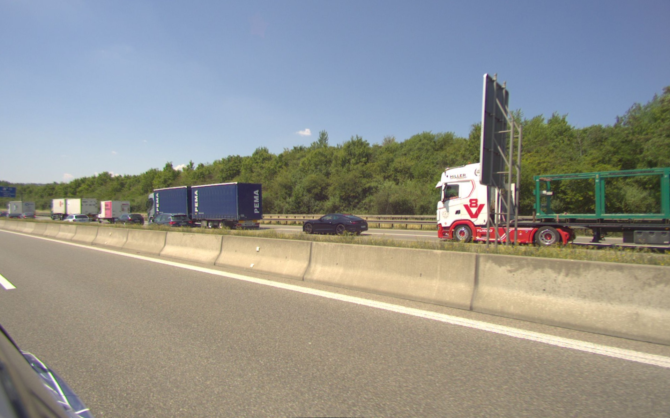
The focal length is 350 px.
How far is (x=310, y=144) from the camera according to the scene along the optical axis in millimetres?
71727

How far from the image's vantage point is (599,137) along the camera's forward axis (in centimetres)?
3470

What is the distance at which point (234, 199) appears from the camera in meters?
29.5

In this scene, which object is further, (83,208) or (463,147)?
(83,208)

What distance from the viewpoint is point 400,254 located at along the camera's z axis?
610 centimetres

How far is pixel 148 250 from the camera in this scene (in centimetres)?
1252

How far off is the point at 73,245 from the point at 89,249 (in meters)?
2.97

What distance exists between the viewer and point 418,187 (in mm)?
43393

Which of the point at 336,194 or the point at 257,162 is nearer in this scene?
the point at 336,194

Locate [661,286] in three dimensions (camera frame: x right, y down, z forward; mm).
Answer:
(3671, 844, 3858)

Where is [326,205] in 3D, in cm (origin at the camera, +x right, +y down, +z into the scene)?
(-45, -32, 4787)

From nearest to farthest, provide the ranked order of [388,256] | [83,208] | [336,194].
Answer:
[388,256] < [336,194] < [83,208]

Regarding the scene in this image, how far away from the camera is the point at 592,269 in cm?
430

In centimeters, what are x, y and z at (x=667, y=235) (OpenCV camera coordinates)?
(1199, 95, 1234)

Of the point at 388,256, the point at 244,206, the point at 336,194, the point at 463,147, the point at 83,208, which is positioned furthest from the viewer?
the point at 83,208

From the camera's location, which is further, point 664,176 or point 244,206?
point 244,206

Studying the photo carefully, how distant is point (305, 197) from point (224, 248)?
41461 mm

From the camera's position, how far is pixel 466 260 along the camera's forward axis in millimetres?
5327

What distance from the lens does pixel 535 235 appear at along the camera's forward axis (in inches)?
591

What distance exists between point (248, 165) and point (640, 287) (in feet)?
220

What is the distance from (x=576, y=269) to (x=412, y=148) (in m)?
47.5

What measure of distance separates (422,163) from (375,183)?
22.2 feet

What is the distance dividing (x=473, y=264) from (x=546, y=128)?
1617 inches
